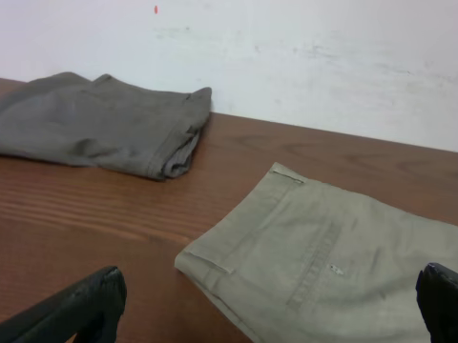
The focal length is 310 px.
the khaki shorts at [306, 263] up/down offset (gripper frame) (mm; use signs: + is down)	152
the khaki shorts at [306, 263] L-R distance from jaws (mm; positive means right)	36
